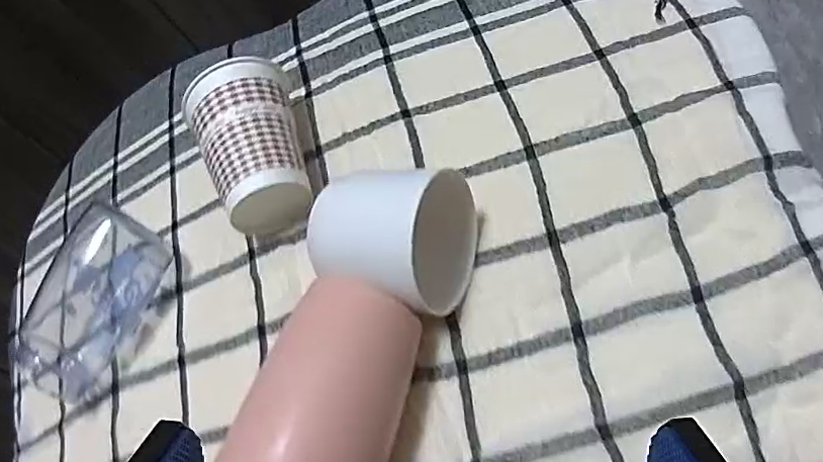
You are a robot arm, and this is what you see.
Q: If the image were rotated by 180 degrees, would the paper cup near [239, 109] lie to the left or right of the white cup near [401, 233]? Format: JSON
A: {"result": "right"}
Q: A rangefinder aimed at the smooth pink cup near [305, 451] accidentally measured the paper cup near [239, 109] instead. Is the resulting reading for the smooth pink cup near [305, 451] too high or too low? Format: JSON
A: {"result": "too high"}
Q: Would moving the gripper rightward in the image take it from the white cup near [401, 233] toward the paper cup near [239, 109]? Format: JSON
A: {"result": "no"}
Q: Sorting objects by depth in ascending order, with depth measured from the camera, which comes last, the paper cup near [239, 109] or the smooth pink cup near [305, 451]? Format: JSON
A: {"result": "the paper cup"}
